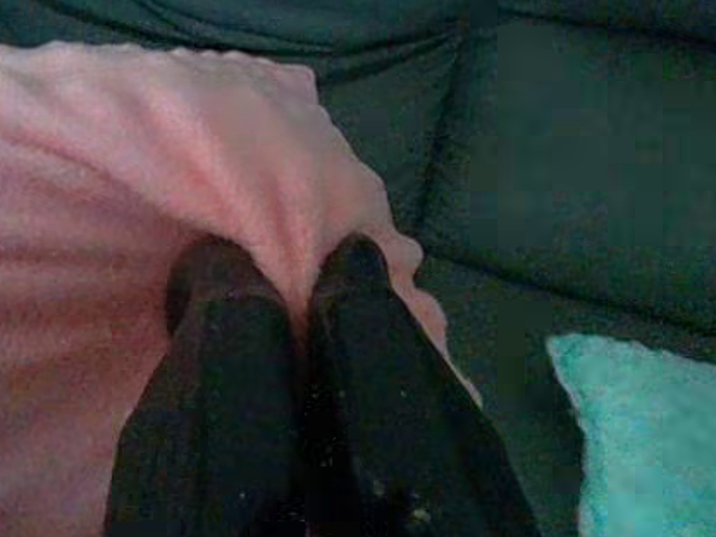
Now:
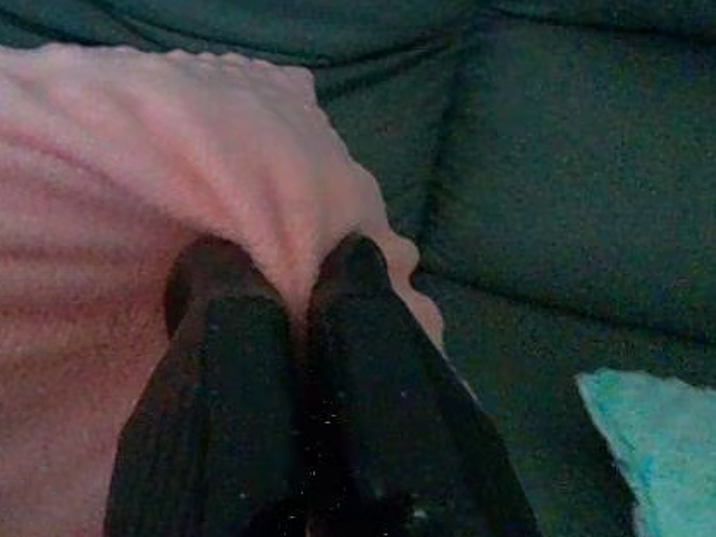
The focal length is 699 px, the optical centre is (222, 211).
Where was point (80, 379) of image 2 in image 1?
moved
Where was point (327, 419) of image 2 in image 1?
on the gripper
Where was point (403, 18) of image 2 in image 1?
[404, 12]
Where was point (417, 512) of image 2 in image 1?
on the gripper
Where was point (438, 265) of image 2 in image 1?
[432, 242]
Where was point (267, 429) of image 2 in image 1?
on the gripper
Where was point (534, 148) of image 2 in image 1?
[523, 136]
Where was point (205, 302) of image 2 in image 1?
on the gripper
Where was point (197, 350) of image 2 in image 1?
on the gripper
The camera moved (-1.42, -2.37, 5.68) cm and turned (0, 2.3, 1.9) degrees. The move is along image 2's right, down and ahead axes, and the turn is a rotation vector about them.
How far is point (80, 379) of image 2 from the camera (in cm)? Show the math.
In image 1: it moved, so can't triangulate
Depth ≈ 9.8 cm
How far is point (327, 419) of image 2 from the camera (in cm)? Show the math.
In image 1: it moves with the camera, so can't triangulate
Depth ≈ 6.8 cm
